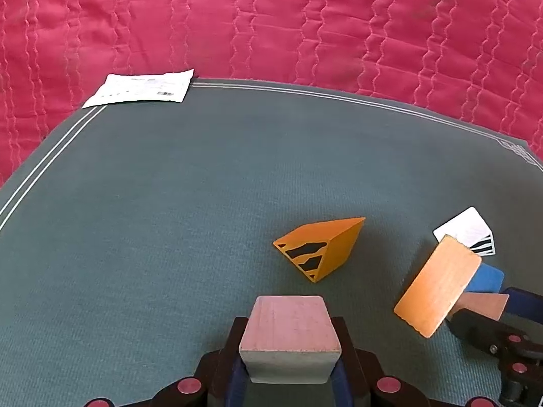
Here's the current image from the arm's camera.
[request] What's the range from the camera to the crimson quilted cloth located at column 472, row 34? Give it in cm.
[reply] approximately 36.6 centimetres
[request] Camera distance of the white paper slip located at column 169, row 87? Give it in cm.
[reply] approximately 37.1 centimetres
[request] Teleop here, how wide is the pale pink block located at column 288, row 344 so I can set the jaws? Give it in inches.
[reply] approximately 1.3 inches
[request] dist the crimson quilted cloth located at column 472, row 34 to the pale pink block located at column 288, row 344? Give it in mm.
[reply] approximately 550 millimetres
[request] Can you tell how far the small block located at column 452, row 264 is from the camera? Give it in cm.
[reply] approximately 17.2 centimetres
